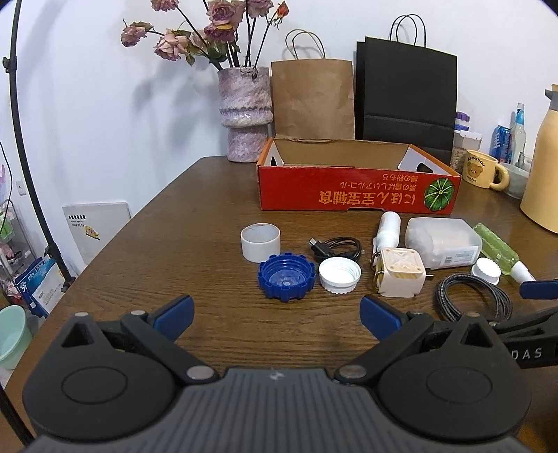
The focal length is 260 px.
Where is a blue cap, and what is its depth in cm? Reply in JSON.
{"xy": [285, 277], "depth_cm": 24.6}
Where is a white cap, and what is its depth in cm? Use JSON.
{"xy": [485, 268], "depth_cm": 22.8}
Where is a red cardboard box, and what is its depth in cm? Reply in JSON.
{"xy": [301, 175], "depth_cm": 35.7}
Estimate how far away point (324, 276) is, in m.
0.237
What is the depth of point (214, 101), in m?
0.655
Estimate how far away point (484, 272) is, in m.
0.223
